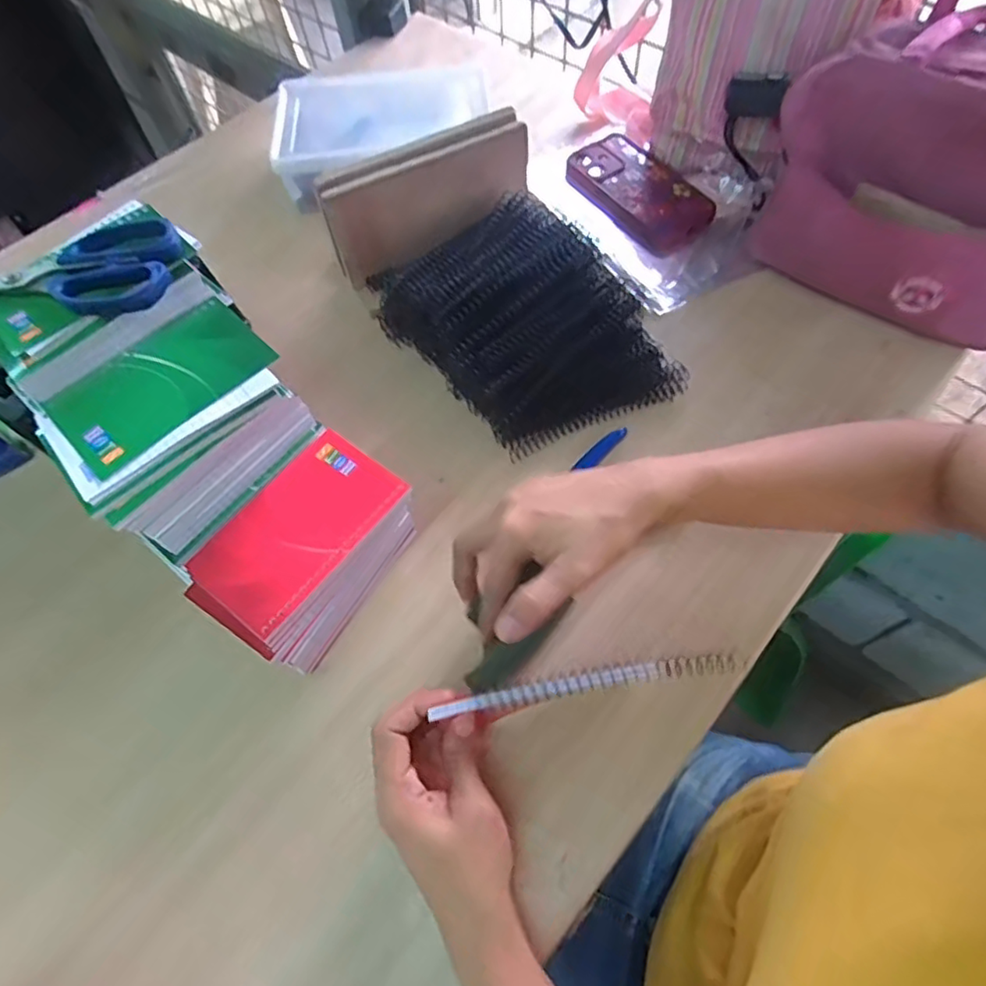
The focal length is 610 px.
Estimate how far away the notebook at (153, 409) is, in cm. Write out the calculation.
Edge pixels: (81, 497), (264, 343)
Real span ≈ 15.4 cm
Span in the image = √((264 − 81)² + (497 − 343)²) = 239 px
Depth = focal length × real span / span in the image = 610 × 15.4 / 239 = 39.3 cm
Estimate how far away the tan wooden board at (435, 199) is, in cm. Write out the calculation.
Edge pixels: (331, 239), (528, 149)
Real span ≈ 20.0 cm
Span in the image = √((528 − 331)² + (239 − 149)²) = 217 px
Depth = focal length × real span / span in the image = 610 × 20.0 / 217 = 56.2 cm
